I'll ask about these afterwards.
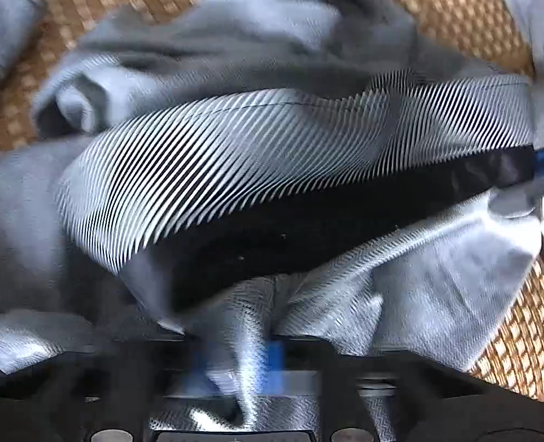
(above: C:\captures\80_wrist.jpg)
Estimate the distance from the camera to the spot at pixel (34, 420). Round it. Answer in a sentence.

The depth is 6 cm.

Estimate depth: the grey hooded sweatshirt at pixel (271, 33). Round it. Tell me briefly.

Roughly 20 cm from the viewpoint.

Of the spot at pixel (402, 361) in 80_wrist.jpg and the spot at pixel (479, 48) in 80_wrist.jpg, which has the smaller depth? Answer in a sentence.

It looks like the spot at pixel (402, 361) in 80_wrist.jpg is nearer.

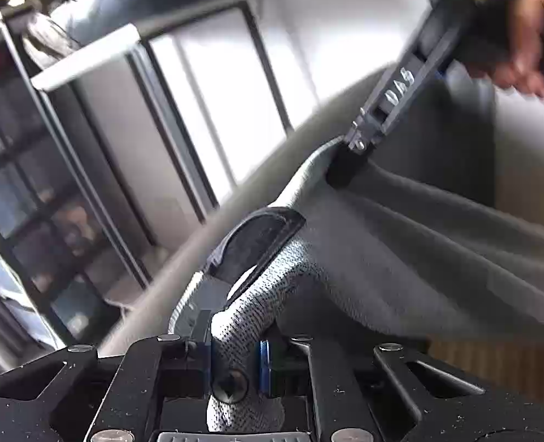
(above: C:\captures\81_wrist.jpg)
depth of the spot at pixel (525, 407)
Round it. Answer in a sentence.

The depth is 6 cm.

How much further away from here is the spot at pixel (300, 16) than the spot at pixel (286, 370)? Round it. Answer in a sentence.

Depth difference is 77 cm.

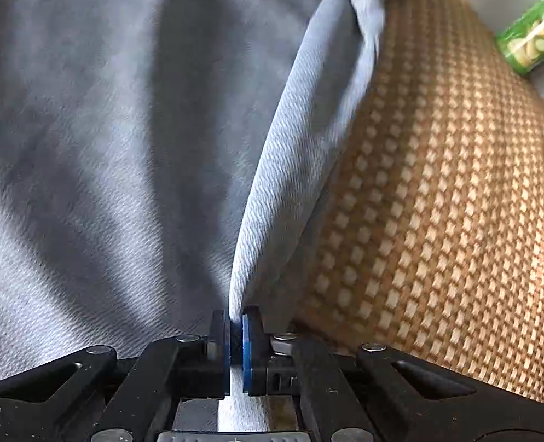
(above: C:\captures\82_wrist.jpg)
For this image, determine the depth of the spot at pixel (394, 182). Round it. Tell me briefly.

About 27 cm from the camera.

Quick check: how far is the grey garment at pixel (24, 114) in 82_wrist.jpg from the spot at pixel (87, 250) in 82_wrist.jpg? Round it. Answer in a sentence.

It's about 7 cm.

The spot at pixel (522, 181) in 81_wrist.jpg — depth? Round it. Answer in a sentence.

It's about 61 cm away.

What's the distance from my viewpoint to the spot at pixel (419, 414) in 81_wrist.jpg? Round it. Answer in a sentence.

The spot at pixel (419, 414) in 81_wrist.jpg sits about 7 cm away.

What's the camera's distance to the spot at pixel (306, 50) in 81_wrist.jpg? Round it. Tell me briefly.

Somewhere near 92 cm.

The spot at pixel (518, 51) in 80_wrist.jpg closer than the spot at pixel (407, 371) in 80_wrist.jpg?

No.

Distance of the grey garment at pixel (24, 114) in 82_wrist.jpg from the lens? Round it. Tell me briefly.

Approximately 16 cm.

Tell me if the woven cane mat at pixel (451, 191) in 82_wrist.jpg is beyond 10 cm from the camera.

Yes.

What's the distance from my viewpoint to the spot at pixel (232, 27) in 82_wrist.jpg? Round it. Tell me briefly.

21 cm or so.

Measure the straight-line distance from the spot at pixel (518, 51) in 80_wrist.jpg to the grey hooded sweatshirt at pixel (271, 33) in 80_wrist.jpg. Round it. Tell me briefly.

About 23 cm.

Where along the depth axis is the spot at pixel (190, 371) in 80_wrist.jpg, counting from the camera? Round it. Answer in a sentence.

That's 10 cm.

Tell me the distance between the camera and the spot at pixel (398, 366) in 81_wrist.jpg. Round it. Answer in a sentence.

The spot at pixel (398, 366) in 81_wrist.jpg sits about 9 cm away.

